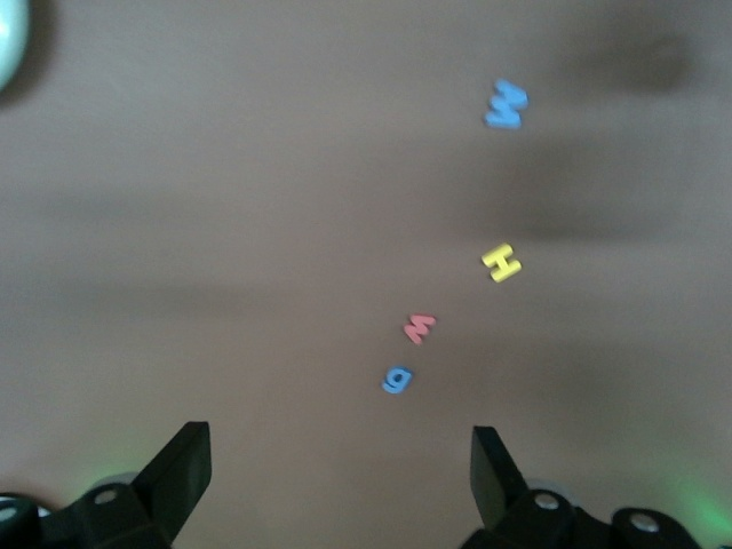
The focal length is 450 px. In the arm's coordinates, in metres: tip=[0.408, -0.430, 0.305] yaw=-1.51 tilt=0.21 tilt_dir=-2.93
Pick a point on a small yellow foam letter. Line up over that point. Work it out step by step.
Small yellow foam letter: pixel (496, 256)
Going straight down, the gripper lands at: (349, 251)
Error right in the picture ≈ 0.154 m
Error up in the picture ≈ -0.008 m
Picture right, in the arm's axes = (cos(yaw), sin(yaw)) = (cos(-1.51), sin(-1.51)) = (0.061, -0.998)
Picture up, in the arm's axes = (-sin(yaw), cos(yaw)) = (0.998, 0.061)
Move = error right * picture right + error up * picture up = 0.154 * (0.061, -0.998) + (-0.008) * (0.998, 0.061) = (0.001, -0.154) m
Goal = tip + move = (0.408, -0.430) + (0.001, -0.154) = (0.409, -0.584) m
Distance to move = sqrt(0.001^2 + (-0.154)^2) = 0.154 m
Lined up before the move (within 0.02 m)? 0.154 >= 0.02, so no
